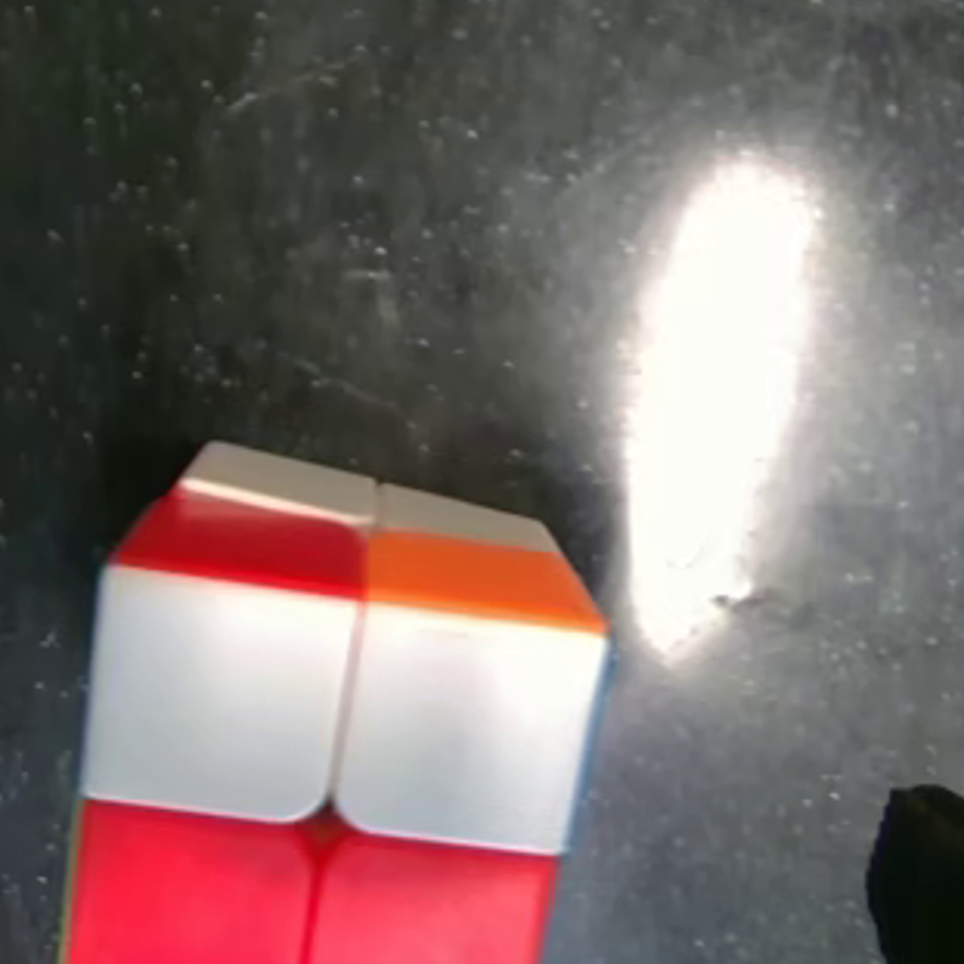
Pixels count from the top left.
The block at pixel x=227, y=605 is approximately 27 mm in width.
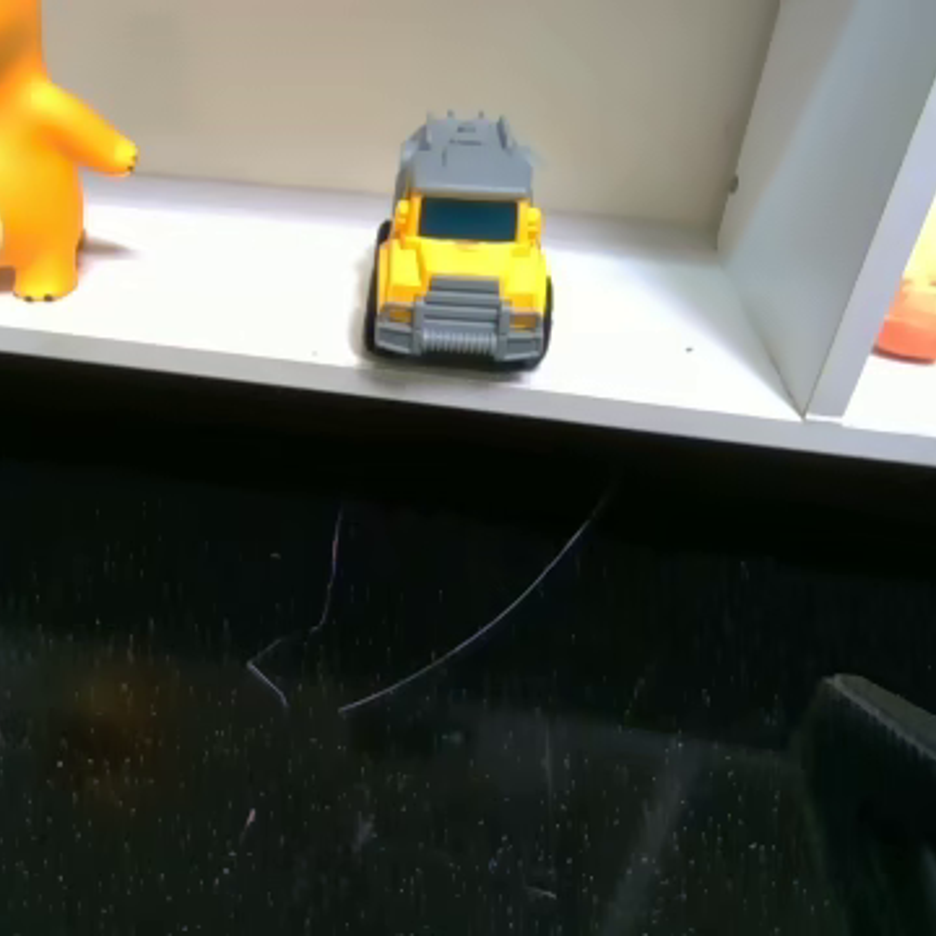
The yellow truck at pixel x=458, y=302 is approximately 53 mm in width.
